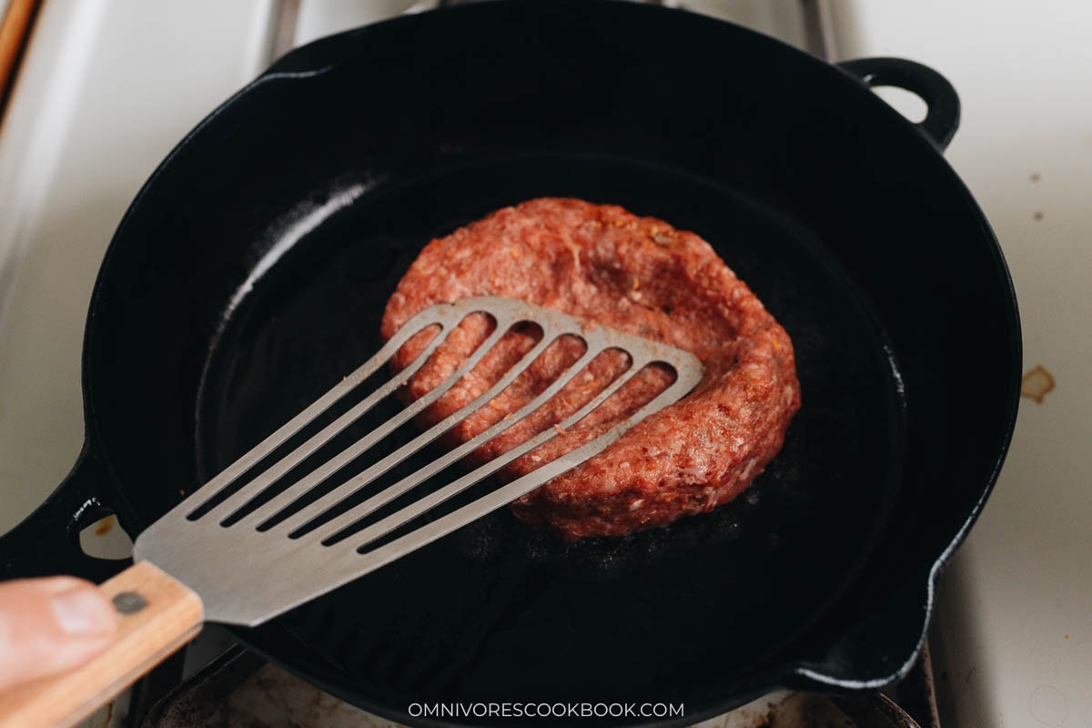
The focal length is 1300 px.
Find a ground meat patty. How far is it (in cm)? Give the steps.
Pixel: (624, 300)
Edge pixels: (428, 245), (769, 460)
Span in pixels = √((769 - 428)² + (460 - 245)²) = 403 px
Real span ≈ 12.3 cm
Depth = focal length · real span / span in pixels = 1300 · 12.3 / 403 = 39.7 cm
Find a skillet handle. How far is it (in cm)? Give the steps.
Pixel: (917, 85)
Edge pixels: (858, 58), (957, 122)
Span in pixels = √((957 - 858)² + (122 - 58)²) = 118 px
Real span ≈ 3.8 cm
Depth = focal length · real span / span in pixels = 1300 · 3.8 / 118 = 41.9 cm
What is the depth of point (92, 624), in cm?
27.0
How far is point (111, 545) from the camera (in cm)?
40.0
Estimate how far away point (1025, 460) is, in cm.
39.5
